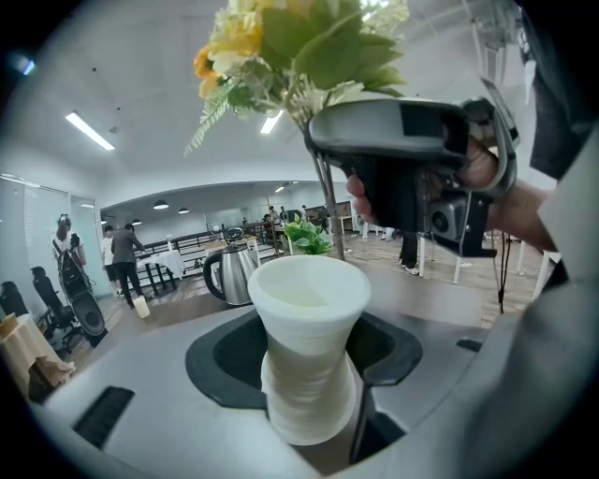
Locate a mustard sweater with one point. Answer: No mustard sweater visible
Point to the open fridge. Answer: Not found
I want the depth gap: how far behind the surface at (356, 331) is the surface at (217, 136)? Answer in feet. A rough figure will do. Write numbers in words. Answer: Eight feet
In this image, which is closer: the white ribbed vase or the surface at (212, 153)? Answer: The white ribbed vase
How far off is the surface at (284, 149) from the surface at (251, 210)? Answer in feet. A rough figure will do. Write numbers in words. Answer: Seven feet
